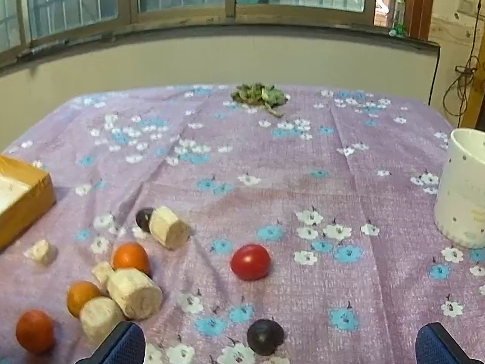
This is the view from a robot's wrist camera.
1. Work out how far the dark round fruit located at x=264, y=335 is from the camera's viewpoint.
around 8 in
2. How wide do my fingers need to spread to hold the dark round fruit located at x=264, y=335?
around 1 in
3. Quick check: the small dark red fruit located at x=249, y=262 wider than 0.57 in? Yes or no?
yes
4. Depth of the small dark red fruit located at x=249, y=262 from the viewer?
around 10 in
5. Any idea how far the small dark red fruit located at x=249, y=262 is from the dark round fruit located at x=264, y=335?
around 3 in
